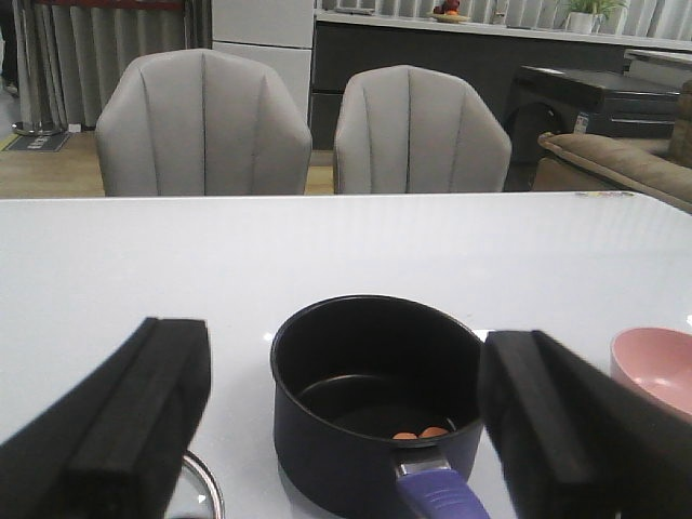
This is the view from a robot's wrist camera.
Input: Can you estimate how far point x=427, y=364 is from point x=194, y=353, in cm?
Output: 37.9
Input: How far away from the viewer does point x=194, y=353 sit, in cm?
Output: 9.6
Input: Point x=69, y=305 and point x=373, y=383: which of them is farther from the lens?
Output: point x=69, y=305
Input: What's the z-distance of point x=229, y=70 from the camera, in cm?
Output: 127.4
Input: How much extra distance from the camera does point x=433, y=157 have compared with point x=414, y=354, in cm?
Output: 95.5
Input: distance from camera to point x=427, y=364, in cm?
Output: 45.2
